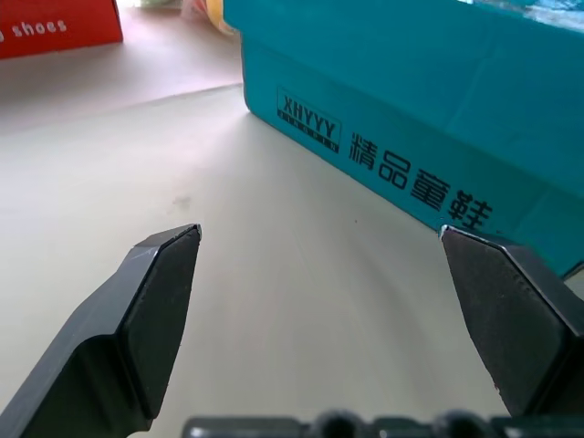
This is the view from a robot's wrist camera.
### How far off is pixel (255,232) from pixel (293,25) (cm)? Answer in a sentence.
From pixel (293,25) to pixel (255,232) it is 10.6 cm.

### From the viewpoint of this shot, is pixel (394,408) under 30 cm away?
Yes.

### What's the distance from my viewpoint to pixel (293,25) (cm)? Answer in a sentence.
In this image, the depth of pixel (293,25) is roughly 18.1 cm.

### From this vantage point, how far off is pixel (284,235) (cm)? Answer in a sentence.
Pixel (284,235) appears at a camera distance of 17.9 cm.

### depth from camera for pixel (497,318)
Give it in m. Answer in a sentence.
Pixel (497,318) is at a depth of 0.076 m.

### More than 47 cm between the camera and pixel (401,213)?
No.

